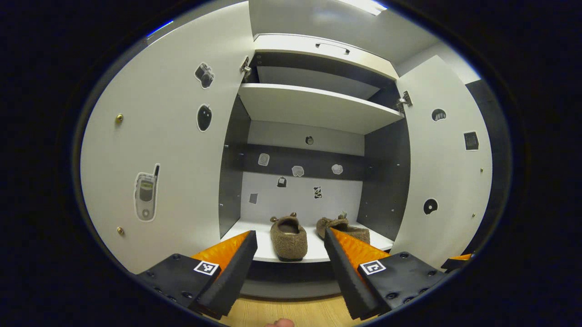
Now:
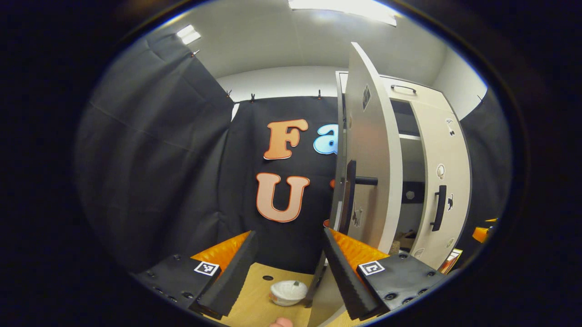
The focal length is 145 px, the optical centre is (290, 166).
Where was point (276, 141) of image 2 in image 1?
hidden
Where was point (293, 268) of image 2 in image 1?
hidden
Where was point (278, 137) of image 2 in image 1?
hidden
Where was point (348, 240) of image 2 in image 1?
on the gripper
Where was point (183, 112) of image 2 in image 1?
out of view
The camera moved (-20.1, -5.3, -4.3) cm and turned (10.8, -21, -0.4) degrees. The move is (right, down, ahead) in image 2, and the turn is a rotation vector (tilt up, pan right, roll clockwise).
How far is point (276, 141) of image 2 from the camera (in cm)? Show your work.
Same point in image 1: hidden, so can't triangulate
Depth ≈ 102.5 cm
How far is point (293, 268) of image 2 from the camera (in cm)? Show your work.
Same point in image 1: hidden, so can't triangulate
Depth ≈ 78.8 cm
